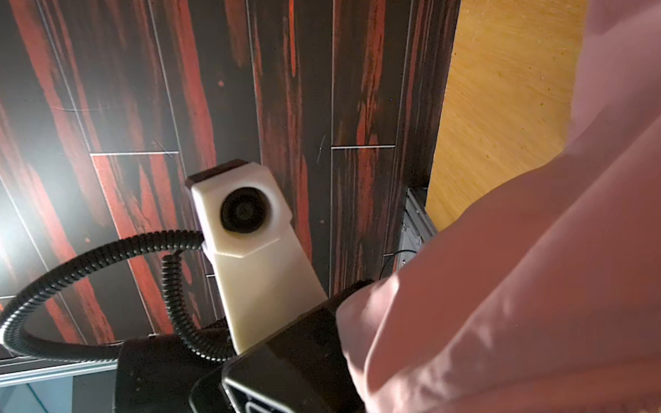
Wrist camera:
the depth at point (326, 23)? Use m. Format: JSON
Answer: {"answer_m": 0.534}
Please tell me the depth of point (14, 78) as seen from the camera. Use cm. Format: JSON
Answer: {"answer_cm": 51.9}
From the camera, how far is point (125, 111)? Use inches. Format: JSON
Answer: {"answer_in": 21.8}
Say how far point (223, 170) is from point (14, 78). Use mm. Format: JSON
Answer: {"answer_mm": 494}
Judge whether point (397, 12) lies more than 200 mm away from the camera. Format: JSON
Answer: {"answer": true}
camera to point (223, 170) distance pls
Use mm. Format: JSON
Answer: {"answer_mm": 174}
